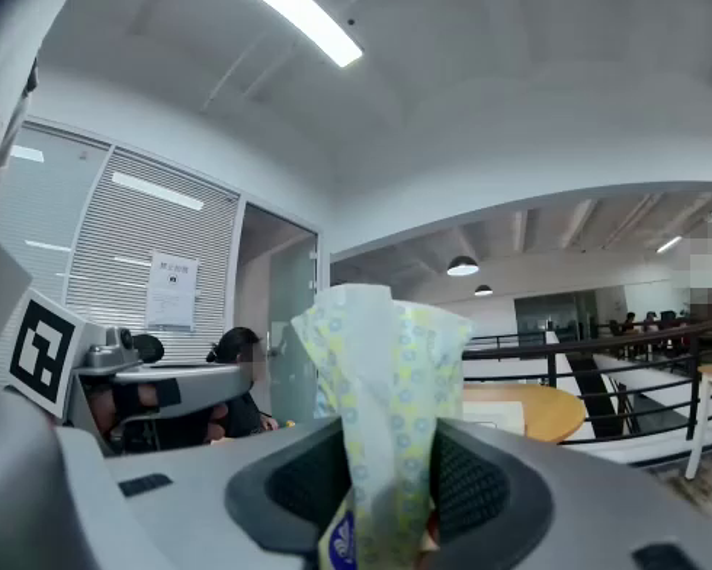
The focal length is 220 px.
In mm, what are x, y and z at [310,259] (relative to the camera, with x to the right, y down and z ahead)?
(-481, -269, 2318)

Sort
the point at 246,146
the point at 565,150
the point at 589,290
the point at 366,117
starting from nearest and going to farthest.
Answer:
the point at 565,150, the point at 246,146, the point at 366,117, the point at 589,290

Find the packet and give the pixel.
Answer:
(381, 422)

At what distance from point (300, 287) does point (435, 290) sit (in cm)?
553.8

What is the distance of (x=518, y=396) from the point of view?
0.872 metres

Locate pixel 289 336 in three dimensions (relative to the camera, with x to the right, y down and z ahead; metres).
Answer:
(-0.737, 0.556, 2.355)

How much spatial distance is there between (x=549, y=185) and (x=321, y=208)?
7.123 ft

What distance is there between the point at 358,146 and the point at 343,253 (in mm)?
1429

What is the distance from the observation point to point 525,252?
17.294ft

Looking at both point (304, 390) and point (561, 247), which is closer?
point (304, 390)

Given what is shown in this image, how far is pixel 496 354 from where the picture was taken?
4.378ft

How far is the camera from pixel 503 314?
214.38 inches

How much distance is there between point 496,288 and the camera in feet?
18.590

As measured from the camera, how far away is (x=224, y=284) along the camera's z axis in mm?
1523

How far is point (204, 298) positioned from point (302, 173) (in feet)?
5.387

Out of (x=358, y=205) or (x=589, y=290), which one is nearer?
(x=358, y=205)

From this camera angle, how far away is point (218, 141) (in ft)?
5.396

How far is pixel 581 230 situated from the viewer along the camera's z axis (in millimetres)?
3615
